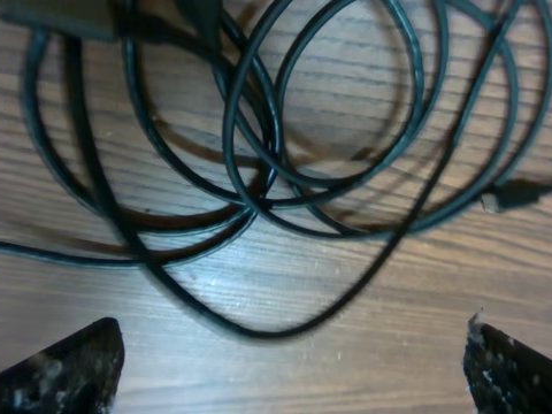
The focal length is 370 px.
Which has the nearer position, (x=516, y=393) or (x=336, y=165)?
(x=516, y=393)

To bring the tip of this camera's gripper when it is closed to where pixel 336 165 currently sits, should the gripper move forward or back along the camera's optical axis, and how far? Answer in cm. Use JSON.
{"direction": "forward", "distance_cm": 7.1}

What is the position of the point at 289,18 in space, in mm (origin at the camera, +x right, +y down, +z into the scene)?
(5, -69, 136)

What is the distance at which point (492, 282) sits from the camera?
0.21 m

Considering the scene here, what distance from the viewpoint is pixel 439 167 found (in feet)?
0.56

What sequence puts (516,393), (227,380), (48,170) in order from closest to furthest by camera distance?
(516,393) → (48,170) → (227,380)

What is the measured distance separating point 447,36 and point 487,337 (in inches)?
4.47

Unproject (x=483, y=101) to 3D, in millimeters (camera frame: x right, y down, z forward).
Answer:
(90, -46, 156)

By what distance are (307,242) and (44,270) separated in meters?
0.13

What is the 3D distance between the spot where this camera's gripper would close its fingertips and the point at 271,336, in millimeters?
130

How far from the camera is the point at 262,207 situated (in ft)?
0.55

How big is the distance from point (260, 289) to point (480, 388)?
0.13m

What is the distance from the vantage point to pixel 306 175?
16.8 cm

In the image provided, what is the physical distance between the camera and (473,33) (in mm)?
142

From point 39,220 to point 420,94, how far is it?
173 mm

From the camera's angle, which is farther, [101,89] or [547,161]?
[547,161]

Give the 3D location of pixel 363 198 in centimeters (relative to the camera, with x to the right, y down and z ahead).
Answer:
(4.2, -0.4, 17.6)

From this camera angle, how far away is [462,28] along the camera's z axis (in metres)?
0.14

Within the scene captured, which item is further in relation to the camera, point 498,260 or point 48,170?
point 498,260

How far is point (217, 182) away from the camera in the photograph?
0.17m

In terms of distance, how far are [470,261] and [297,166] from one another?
0.12 m

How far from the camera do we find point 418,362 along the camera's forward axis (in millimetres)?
242

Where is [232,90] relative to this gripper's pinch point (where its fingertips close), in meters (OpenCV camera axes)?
(-0.020, -0.077, 0.044)

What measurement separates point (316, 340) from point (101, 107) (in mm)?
168

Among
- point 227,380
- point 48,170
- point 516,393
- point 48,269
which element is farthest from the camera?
point 227,380

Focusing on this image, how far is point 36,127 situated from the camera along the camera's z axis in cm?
14.8

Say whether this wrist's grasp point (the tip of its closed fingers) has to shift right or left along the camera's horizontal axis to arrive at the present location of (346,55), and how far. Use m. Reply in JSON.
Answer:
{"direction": "right", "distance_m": 0.023}
